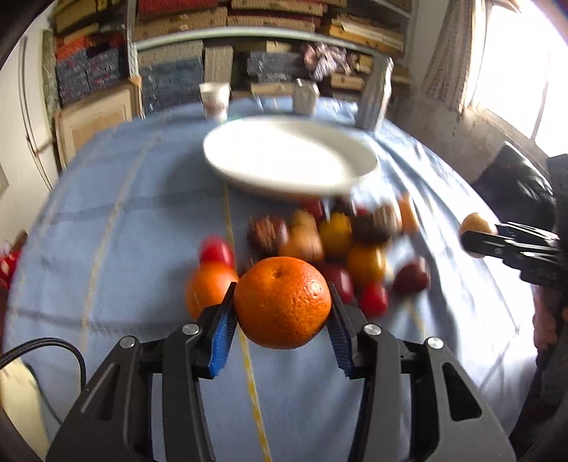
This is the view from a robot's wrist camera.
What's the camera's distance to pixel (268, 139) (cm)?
36.2 cm
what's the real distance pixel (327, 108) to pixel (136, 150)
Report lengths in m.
0.545 m
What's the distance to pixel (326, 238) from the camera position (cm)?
19.4 cm
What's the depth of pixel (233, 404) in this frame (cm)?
11.5 cm
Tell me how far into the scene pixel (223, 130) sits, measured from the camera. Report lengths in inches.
12.8 in
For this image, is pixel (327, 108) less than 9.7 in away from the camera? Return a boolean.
false
